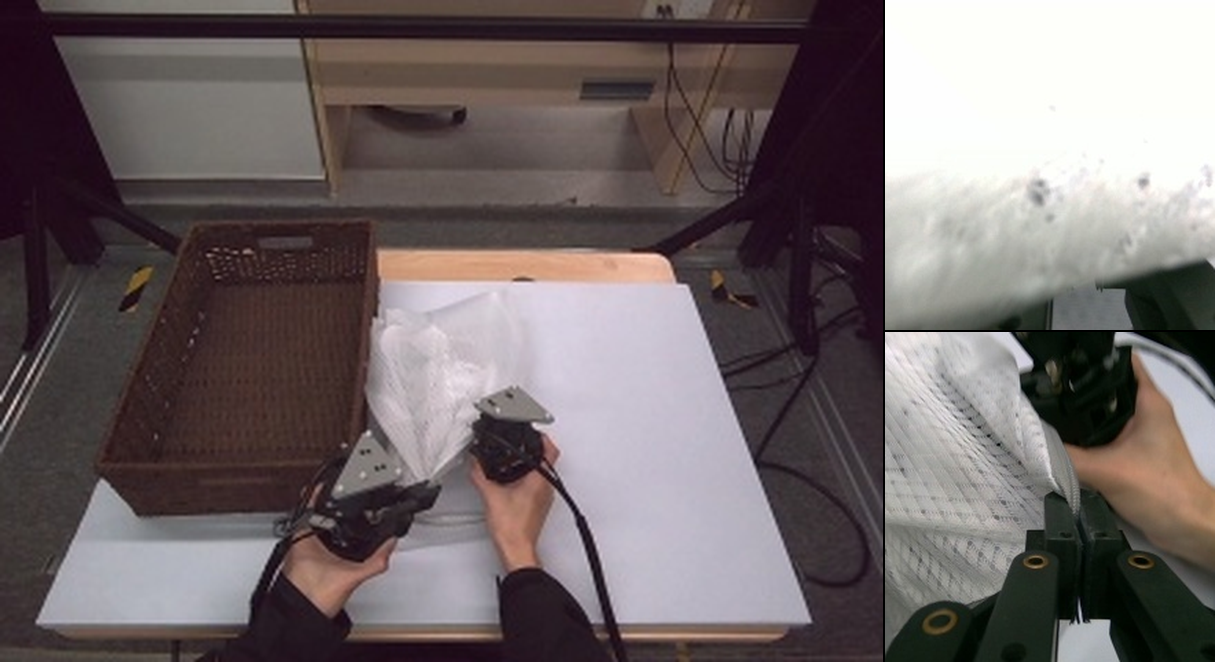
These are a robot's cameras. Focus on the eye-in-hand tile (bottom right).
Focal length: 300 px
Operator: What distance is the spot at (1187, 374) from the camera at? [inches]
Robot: 15.0 in, roughly.
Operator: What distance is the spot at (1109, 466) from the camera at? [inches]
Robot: 6.3 in, roughly.
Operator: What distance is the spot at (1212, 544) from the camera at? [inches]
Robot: 6.7 in, roughly.
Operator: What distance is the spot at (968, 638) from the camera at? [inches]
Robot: 2.1 in, roughly.
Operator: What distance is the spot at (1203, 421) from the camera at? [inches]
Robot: 12.6 in, roughly.
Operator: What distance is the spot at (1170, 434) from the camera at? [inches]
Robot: 6.5 in, roughly.
